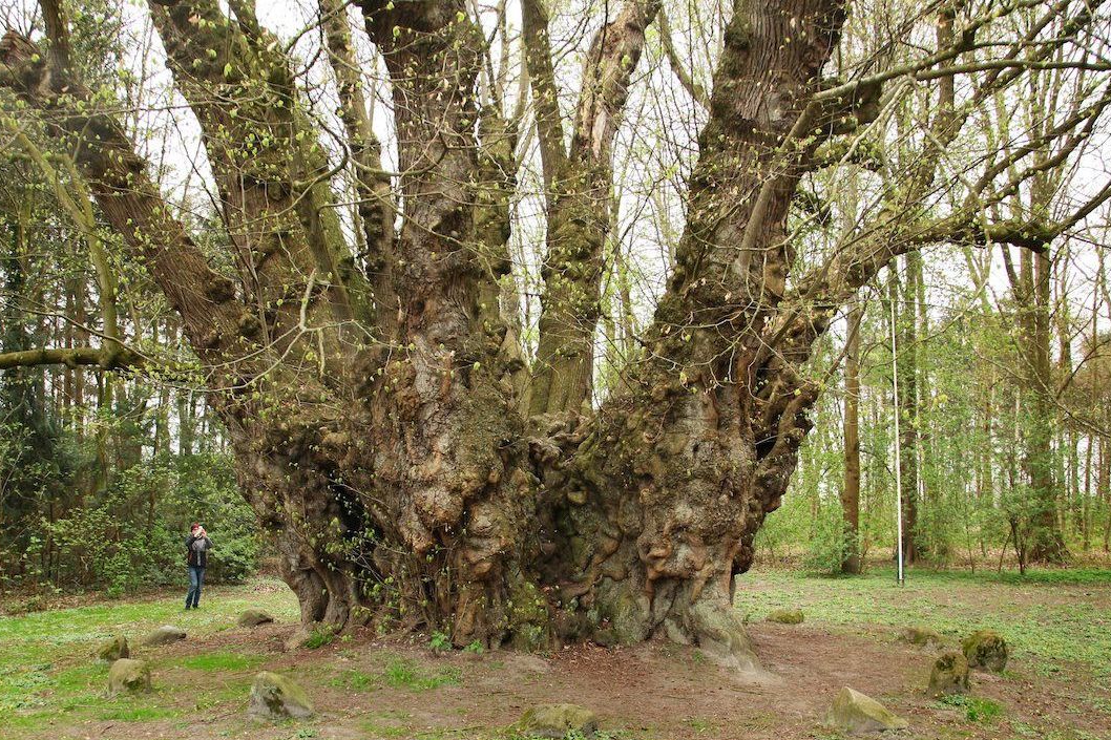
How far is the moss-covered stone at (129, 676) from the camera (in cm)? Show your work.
Edge pixels: (108, 679), (150, 679)
Physical span ≈ 36.2 cm
Apparent span = 150 − 108 = 42 px
Focal length ≈ 810 px
Depth = focal length × physical span / apparent span = 810 × 36.2 / 42 = 698.1 cm
